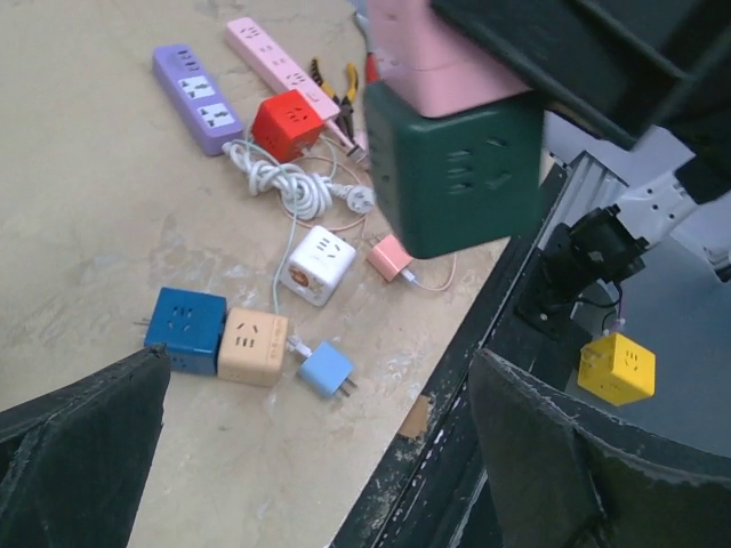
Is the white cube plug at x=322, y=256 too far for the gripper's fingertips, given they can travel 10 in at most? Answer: yes
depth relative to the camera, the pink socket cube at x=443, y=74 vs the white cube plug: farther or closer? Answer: closer
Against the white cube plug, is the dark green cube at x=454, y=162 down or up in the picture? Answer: up
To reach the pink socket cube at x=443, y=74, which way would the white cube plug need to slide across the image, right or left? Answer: right
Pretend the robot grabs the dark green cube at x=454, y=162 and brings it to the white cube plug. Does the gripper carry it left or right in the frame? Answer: left
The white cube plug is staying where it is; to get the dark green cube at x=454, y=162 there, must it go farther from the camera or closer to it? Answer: farther
